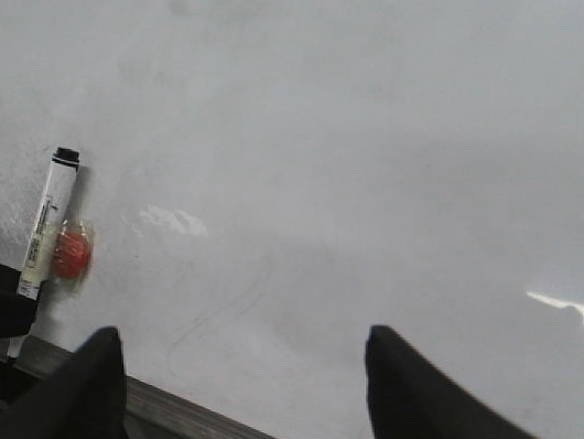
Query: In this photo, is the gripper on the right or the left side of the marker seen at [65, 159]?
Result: Right
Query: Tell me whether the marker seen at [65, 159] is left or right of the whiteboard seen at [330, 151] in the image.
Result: Left
